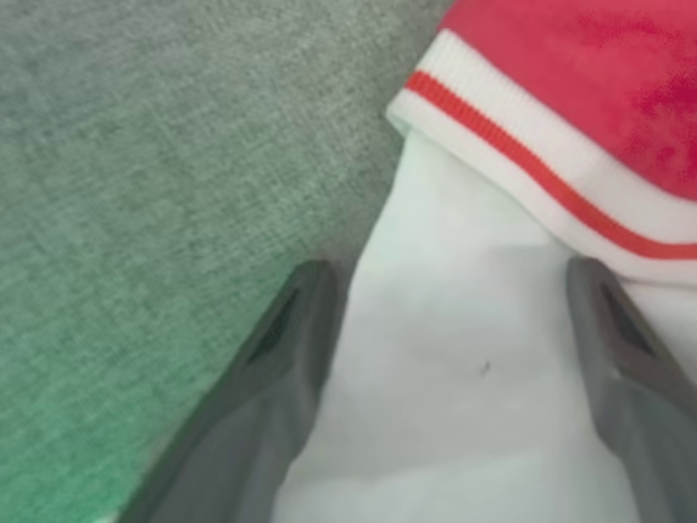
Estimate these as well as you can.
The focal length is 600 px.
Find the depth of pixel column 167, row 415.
Approximately 9.9 centimeters

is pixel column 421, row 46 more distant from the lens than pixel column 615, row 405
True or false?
True

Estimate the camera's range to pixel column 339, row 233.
Approximately 10.2 centimeters

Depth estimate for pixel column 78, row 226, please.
Approximately 9.6 centimeters

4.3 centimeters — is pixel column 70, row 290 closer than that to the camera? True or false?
False

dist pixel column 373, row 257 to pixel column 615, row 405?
Approximately 4.3 centimeters

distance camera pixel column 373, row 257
Approximately 9.8 centimeters

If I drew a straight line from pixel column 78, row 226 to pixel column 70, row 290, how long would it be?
Approximately 1.0 centimeters

